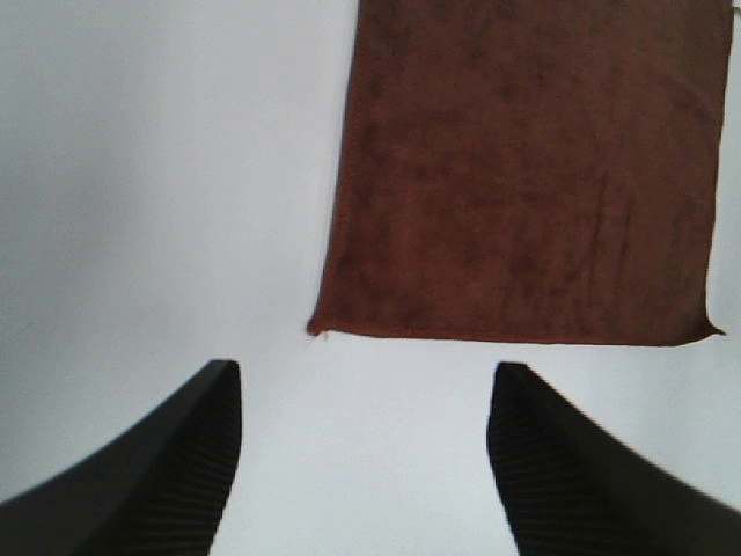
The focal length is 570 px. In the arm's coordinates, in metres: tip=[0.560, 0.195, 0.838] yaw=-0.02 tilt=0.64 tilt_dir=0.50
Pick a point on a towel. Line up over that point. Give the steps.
Towel: at (527, 174)
Where the gripper would land: (198, 318)
Offset right in the image ≈ 0.185 m
Offset up in the image ≈ 0.065 m
Image right, in the arm's axes = (cos(yaw), sin(yaw)) = (cos(-0.02), sin(-0.02)) = (1.000, -0.020)
Image up, in the arm's axes = (-sin(yaw), cos(yaw)) = (0.020, 1.000)
Move = offset right × image right + offset up × image up = 0.185 × (1.000, -0.020) + 0.065 × (0.020, 1.000) = (0.186, 0.061) m
Goal = tip + move = (0.560, 0.195) + (0.186, 0.061) = (0.746, 0.256) m
Distance to move = √(0.186² + 0.061²) = 0.196 m
Lined up to begin with (within 0.02 m)? 0.196 ≥ 0.02, so no
